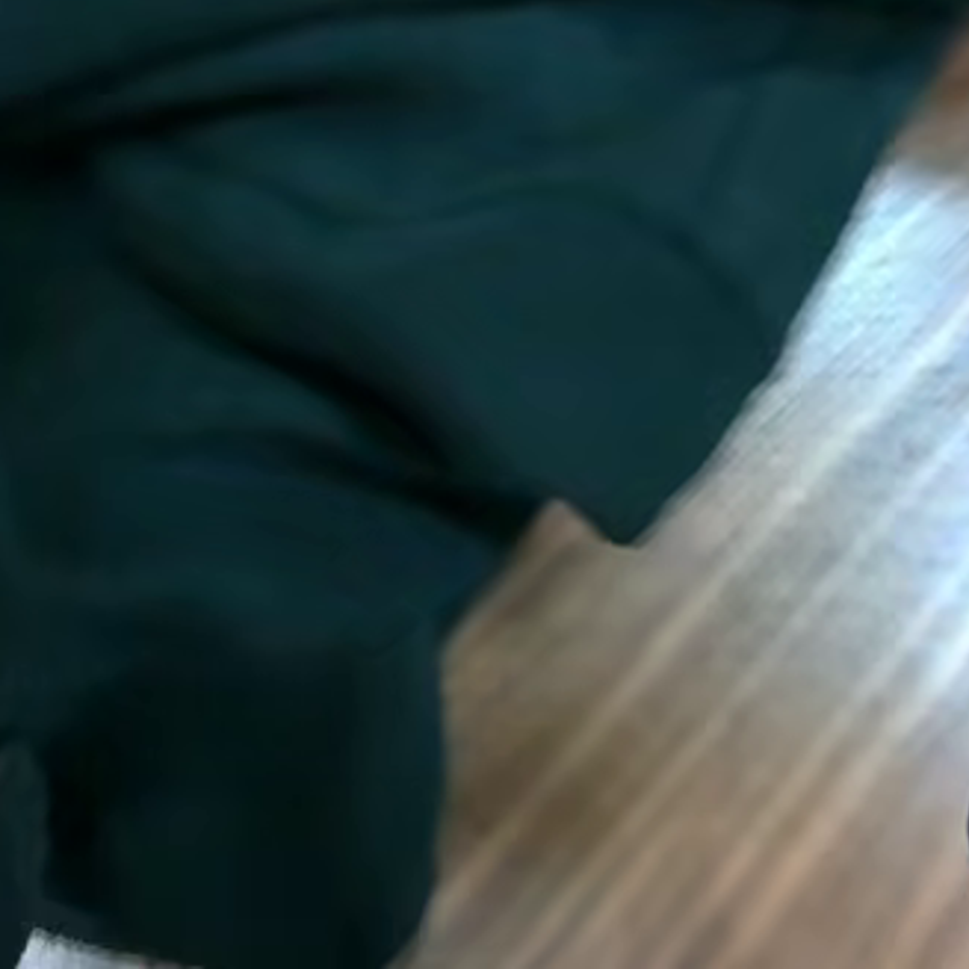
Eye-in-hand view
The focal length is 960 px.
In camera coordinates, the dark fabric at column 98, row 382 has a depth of 121 millimetres.
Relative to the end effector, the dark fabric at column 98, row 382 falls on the left.
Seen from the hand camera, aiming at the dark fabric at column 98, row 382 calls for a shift up.
